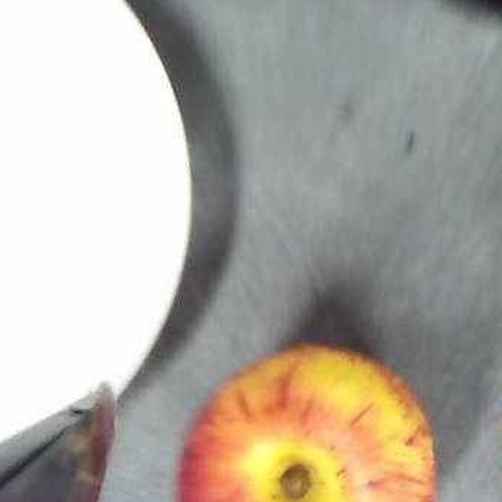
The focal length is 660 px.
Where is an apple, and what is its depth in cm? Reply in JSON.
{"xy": [306, 479], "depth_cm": 15.7}
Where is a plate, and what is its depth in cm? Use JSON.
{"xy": [12, 175], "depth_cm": 22.6}
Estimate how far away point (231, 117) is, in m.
0.233
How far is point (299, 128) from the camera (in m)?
0.232
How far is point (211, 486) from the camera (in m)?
0.157
